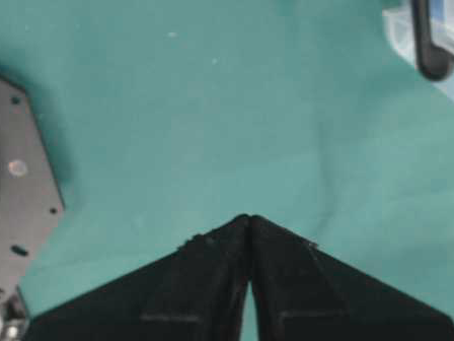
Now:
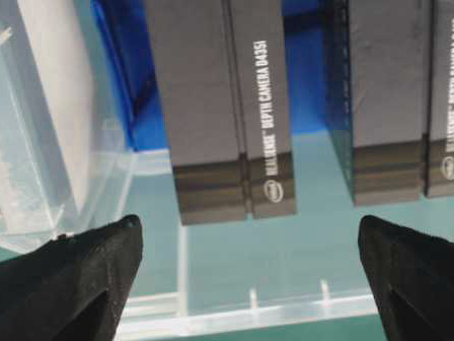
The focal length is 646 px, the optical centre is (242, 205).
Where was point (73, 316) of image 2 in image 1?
on the gripper
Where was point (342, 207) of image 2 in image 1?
out of view
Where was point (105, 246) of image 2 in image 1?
on the gripper
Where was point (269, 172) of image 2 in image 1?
out of view
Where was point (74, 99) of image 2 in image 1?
out of view
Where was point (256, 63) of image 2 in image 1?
out of view
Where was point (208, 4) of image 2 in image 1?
out of view
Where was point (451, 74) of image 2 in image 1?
out of view
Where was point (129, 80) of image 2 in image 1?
out of view
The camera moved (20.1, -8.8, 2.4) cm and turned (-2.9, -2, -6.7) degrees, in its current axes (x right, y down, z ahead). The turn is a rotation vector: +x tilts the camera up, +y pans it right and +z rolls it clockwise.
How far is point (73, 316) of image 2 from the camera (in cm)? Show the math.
In image 1: it moves with the camera, so can't triangulate
Depth ≈ 12.0 cm
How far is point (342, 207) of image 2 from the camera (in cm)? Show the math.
In image 1: out of view, so can't triangulate
Depth ≈ 31.8 cm
